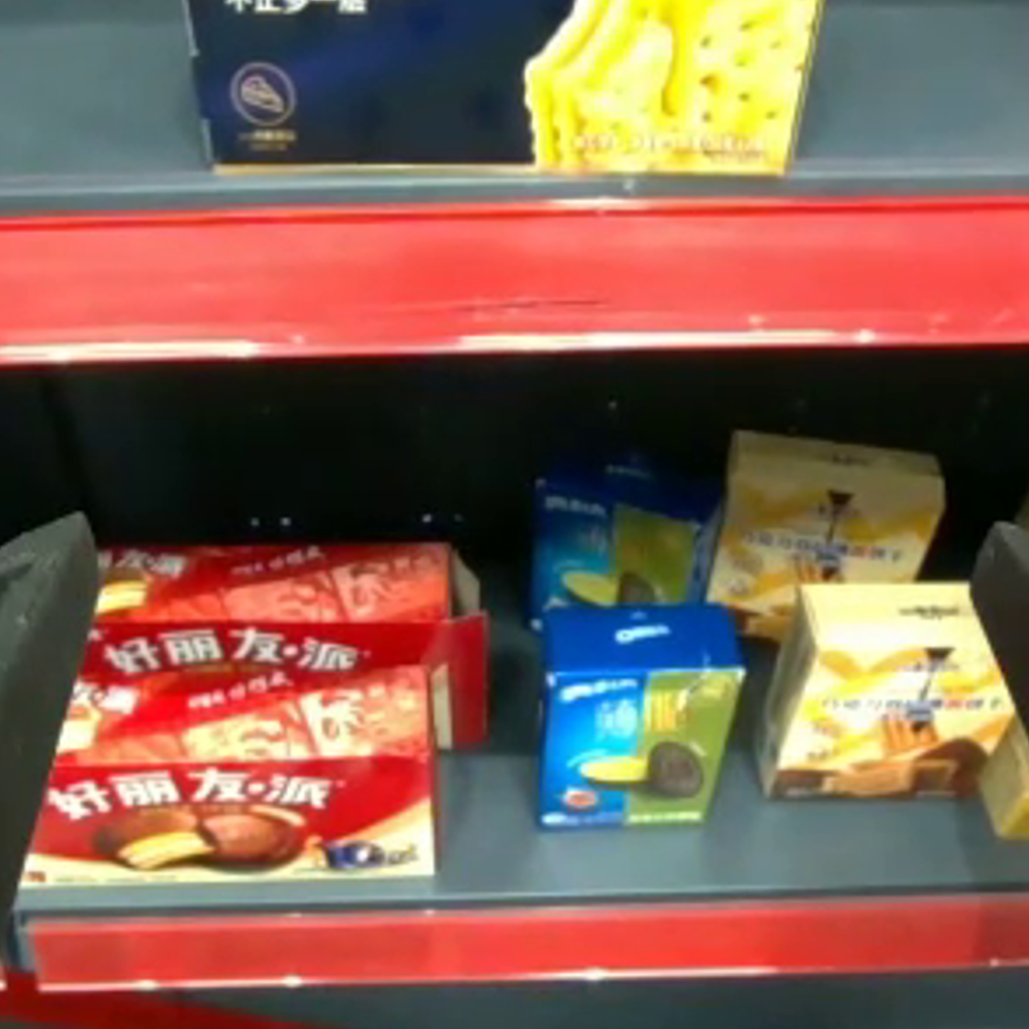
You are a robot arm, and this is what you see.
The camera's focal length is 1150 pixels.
Width-wise, the blue box at 645,659 comes in at 0.097 meters.
The estimated depth of the blue box at 645,659 from the camera is 0.569 meters.
